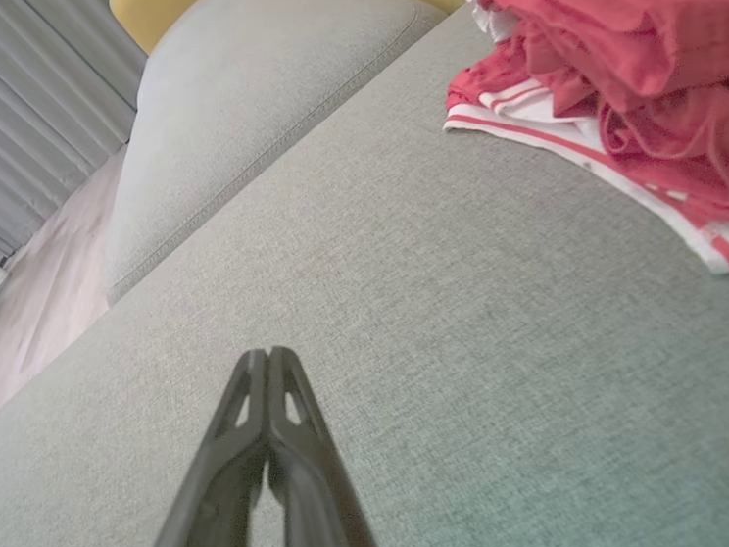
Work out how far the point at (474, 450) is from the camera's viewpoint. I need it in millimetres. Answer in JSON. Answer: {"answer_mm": 156}
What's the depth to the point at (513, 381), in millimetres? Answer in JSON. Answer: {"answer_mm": 165}
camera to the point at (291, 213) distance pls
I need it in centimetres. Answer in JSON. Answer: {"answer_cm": 31}
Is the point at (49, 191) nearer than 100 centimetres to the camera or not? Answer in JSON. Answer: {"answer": false}
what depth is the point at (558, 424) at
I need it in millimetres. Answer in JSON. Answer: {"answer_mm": 150}
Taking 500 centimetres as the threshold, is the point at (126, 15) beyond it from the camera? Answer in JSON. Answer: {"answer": false}
